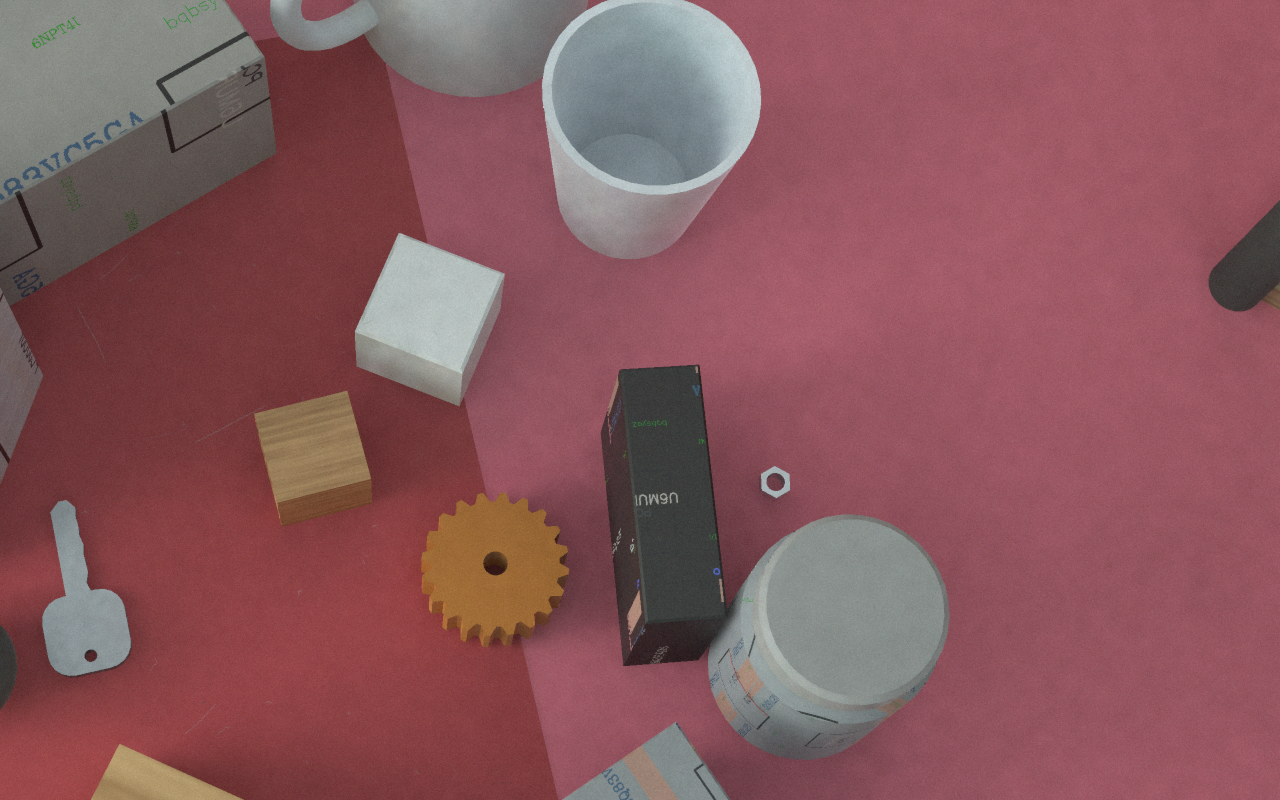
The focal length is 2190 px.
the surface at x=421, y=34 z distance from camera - 73.1 cm.
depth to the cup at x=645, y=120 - 75.8 cm.
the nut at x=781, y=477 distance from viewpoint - 73.5 cm.
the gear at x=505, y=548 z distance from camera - 70.2 cm.
